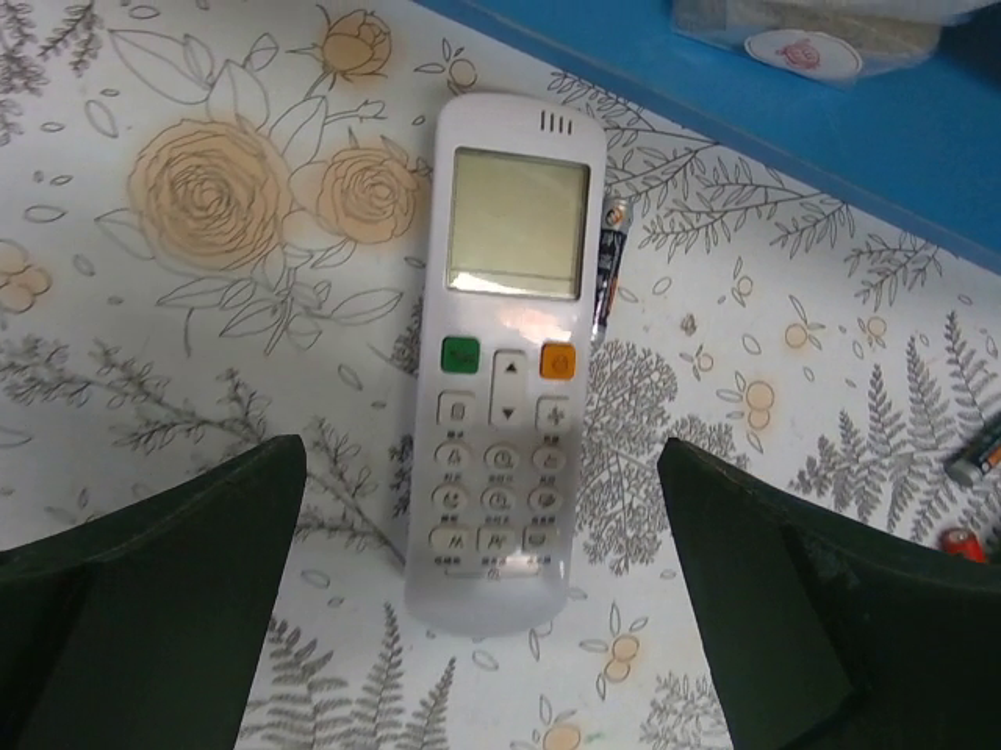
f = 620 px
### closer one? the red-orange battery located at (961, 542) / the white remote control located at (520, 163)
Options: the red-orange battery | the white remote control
the white remote control

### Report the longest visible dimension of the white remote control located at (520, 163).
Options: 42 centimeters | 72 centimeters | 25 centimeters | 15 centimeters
15 centimeters

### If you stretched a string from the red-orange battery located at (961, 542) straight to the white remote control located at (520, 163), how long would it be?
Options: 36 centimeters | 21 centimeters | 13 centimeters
21 centimeters

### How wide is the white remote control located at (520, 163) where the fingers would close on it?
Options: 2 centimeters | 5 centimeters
5 centimeters

